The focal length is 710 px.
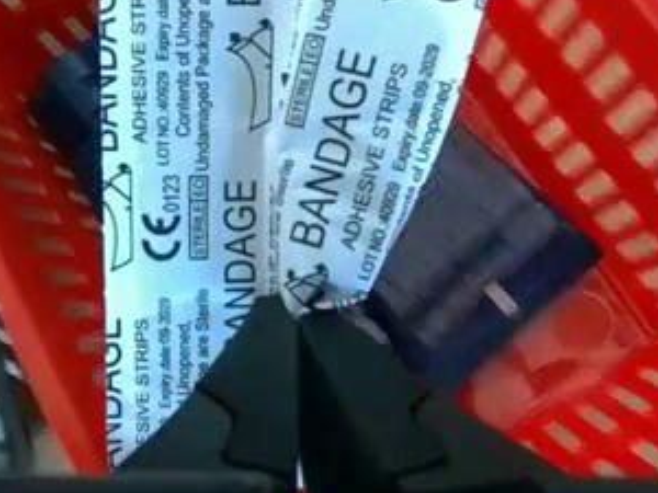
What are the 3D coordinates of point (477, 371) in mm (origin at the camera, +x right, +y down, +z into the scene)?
(30, 26, 155)

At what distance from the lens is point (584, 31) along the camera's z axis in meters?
0.13

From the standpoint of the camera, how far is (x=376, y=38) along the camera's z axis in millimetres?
96

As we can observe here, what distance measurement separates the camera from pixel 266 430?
6.7 centimetres

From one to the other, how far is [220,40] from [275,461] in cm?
5.8

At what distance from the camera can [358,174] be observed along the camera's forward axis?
10.1 centimetres

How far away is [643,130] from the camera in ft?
0.42

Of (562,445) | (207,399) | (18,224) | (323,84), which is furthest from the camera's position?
(562,445)

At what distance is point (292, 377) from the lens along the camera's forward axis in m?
0.08

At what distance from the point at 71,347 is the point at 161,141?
4.2cm

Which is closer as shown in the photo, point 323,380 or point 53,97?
point 323,380

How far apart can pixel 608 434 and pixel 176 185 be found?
0.298ft

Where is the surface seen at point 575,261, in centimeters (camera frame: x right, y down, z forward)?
(5.0, 0.3, 15.4)

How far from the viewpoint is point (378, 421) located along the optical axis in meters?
0.07

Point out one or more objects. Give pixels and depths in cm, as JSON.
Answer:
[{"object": "white bandage strip packet", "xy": [266, 128], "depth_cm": 9.9}]

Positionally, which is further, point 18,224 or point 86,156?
point 86,156

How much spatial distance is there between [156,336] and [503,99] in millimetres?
93

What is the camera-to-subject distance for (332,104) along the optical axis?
98 mm
